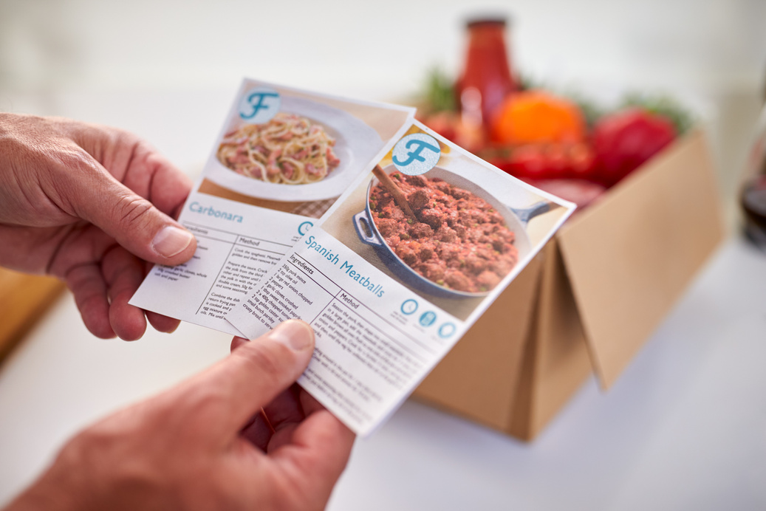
| the red sauce bottle seen at (484, 71) depth value | 70.3 centimeters |
